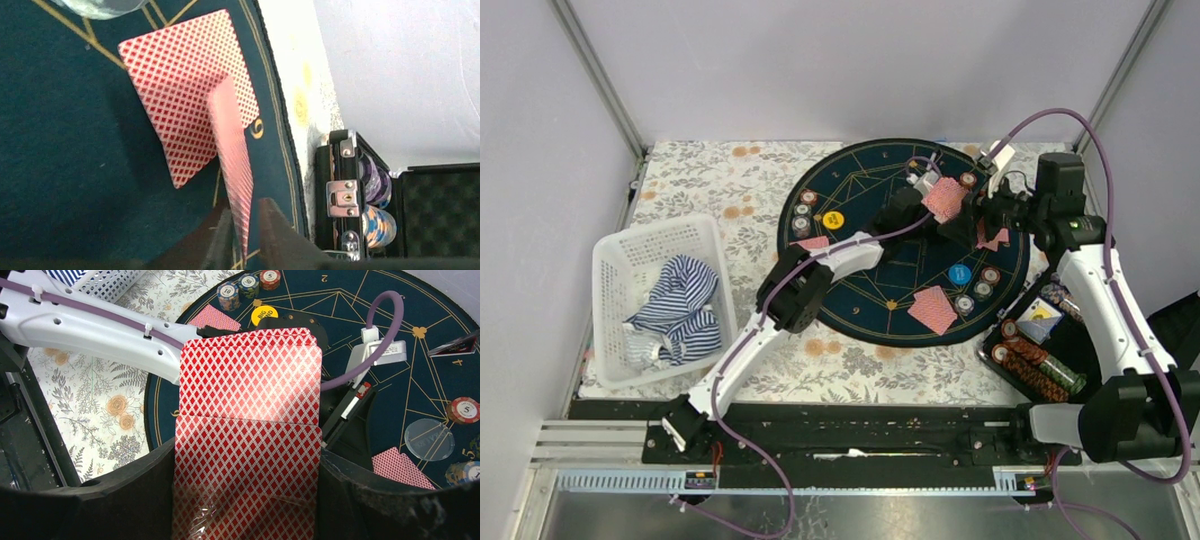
Given the gripper's current pointing direction, how far ahead of the fingertips is the red-backed card located at 232,135? Measure in inches.
I'd say 1.8 in.
Could you work out how far sideways the hand must move to line up with the red-backed card located at 232,135? Measure in inches.
For the red-backed card located at 232,135: 0.3 in left.
